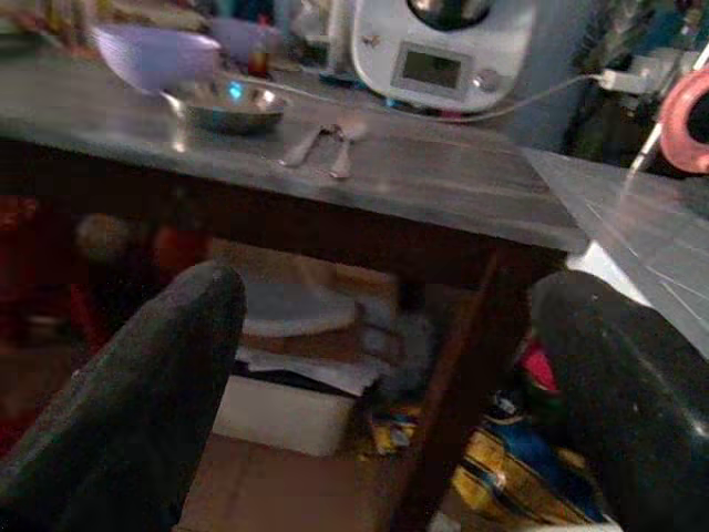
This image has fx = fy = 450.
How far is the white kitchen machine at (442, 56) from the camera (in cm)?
72.3
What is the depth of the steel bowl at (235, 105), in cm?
45.4
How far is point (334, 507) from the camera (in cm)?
86.5
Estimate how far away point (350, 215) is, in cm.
41.6
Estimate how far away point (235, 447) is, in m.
0.94
